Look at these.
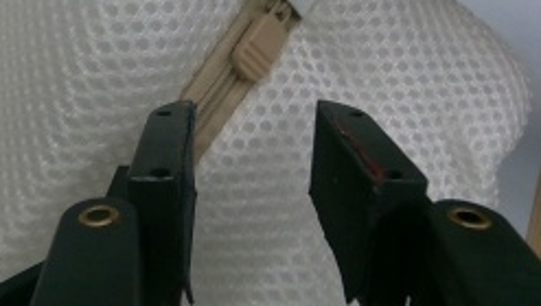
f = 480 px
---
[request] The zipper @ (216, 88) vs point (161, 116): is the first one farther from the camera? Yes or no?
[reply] yes
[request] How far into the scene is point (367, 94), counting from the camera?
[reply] 14.7 cm
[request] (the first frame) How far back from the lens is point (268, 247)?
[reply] 14.1 cm
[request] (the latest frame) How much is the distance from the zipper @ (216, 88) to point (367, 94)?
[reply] 4.6 cm
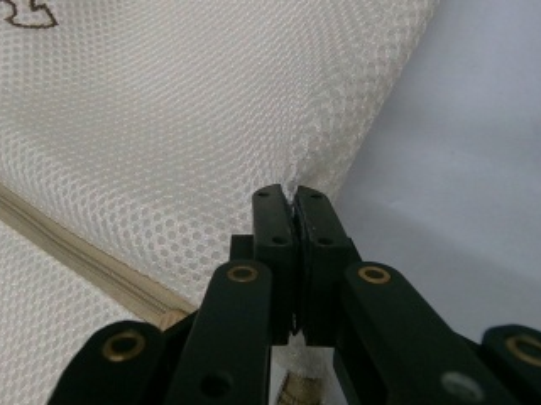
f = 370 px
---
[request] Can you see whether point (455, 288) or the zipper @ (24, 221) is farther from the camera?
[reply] the zipper @ (24, 221)
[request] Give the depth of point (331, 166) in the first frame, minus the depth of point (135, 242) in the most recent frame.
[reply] -6.6 cm
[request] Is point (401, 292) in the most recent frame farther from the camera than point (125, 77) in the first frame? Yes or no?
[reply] no
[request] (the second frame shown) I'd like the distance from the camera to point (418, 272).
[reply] 14.7 cm
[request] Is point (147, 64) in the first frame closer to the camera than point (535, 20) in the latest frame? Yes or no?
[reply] yes
